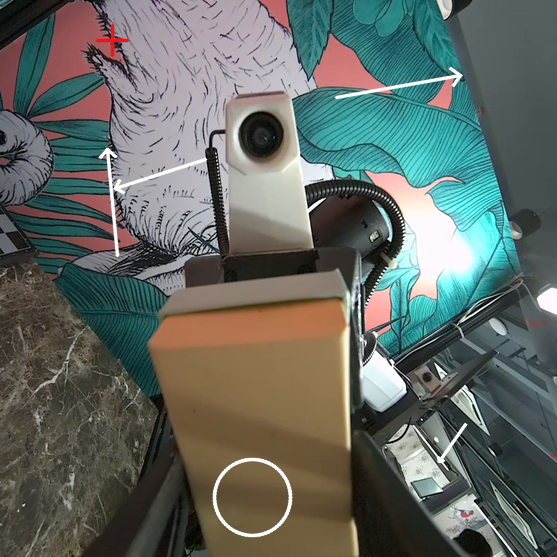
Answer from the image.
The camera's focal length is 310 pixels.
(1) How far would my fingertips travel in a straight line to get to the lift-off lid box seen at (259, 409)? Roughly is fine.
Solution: 3 cm
